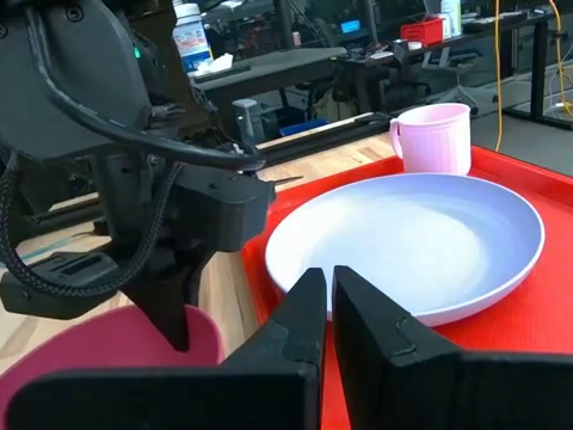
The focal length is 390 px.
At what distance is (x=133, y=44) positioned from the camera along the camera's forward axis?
6.67 inches

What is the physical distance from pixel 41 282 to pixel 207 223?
0.085 metres

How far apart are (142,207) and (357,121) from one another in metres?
0.723

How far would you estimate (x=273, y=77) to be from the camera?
109.7 cm

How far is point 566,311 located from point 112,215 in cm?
32.3

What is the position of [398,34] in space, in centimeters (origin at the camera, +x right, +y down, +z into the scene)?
(88.3, -143.0, 304.0)

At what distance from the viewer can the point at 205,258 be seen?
274mm

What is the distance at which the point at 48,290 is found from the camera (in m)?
0.176

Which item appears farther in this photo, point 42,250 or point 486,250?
point 42,250

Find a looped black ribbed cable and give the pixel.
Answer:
(11,245)

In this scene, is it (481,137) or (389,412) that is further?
(481,137)

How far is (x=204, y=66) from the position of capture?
1.292m

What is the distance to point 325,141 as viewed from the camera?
31.64 inches

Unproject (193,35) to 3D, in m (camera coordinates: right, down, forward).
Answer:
(-0.317, -0.615, 1.323)

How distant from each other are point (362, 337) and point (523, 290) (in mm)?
301

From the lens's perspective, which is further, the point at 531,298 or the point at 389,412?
the point at 531,298

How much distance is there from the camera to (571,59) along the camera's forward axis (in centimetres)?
448.4

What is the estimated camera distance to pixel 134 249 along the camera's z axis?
0.771 ft
